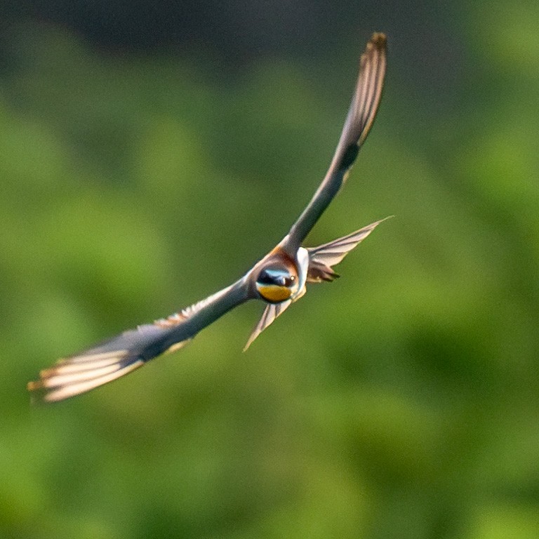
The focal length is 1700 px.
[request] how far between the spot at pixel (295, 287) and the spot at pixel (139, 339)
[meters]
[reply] 0.134 m
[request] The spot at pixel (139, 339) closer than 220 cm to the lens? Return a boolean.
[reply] True
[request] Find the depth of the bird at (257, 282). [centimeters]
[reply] 132.3 cm
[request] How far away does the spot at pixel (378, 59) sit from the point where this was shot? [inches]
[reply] 52.4 in
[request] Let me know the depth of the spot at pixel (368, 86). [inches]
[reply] 52.2 in
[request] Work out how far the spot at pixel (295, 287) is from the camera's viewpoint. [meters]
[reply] 1.314 m
